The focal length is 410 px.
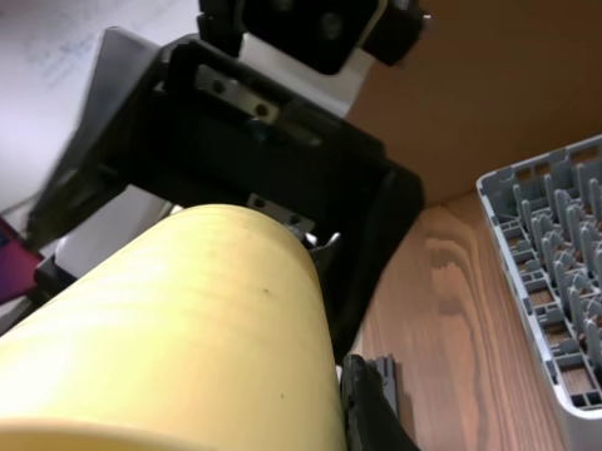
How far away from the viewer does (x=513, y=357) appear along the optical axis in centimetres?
54.8

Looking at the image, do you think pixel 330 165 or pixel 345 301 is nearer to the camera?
pixel 345 301

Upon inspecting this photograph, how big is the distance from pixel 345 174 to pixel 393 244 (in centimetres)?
3.9

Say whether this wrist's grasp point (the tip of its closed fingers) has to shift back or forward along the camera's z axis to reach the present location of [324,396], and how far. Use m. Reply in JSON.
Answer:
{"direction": "back", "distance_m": 0.030}

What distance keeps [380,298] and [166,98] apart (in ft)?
2.215

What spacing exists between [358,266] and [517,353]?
524 mm

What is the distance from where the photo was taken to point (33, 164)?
2.258 m

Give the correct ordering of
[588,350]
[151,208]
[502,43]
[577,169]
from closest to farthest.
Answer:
[151,208], [588,350], [577,169], [502,43]

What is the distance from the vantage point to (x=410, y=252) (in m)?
0.849

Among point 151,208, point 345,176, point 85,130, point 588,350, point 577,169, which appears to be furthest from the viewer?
point 577,169

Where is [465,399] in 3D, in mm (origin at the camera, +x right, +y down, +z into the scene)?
(227, 239, 539)

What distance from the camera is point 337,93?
17.0 cm

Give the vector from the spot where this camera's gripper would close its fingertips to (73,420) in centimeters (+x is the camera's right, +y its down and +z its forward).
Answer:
(-3.1, -1.4, -5.0)

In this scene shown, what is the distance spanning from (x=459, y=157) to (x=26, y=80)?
2193mm

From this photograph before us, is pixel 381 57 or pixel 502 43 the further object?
pixel 502 43

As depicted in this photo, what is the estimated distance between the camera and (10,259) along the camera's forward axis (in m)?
1.292

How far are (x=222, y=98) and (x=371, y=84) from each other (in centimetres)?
71.9

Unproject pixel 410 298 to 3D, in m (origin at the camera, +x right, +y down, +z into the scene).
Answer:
(0.205, 0.136, 0.742)

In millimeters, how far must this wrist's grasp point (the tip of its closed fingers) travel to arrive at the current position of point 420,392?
556

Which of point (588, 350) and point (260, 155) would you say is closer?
point (260, 155)

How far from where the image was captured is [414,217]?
15.9 centimetres

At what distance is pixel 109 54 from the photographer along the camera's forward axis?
135 millimetres

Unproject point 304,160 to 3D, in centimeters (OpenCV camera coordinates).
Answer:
(0.2, -2.7, 17.2)

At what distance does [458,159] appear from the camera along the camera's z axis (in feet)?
2.894

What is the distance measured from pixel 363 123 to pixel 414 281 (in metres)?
0.354

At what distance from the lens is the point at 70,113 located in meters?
2.191

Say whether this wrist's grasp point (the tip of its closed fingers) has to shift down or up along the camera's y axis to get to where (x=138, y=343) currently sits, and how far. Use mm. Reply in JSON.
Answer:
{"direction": "up", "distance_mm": 19}
